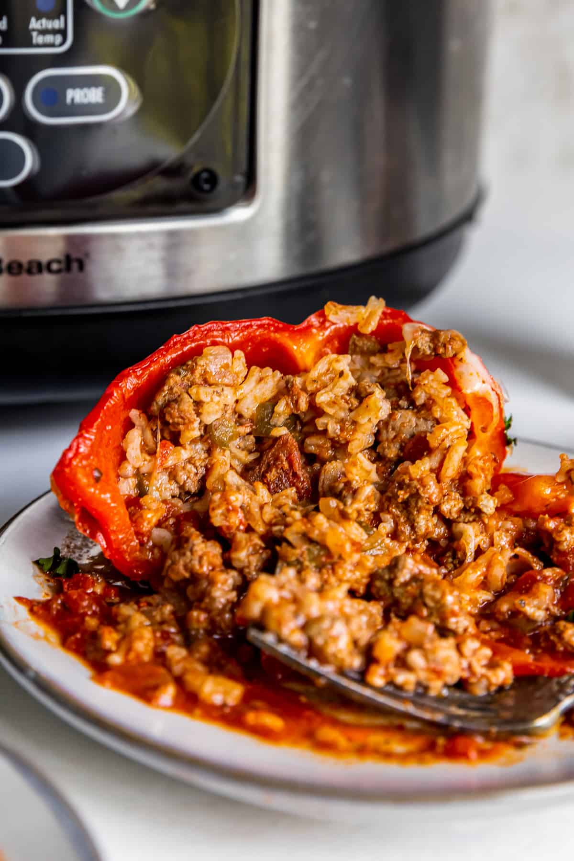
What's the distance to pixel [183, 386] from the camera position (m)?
0.335 m
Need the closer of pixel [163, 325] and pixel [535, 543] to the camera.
pixel [535, 543]
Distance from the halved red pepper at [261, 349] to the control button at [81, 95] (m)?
0.082 m
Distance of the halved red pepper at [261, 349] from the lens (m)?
0.347 m
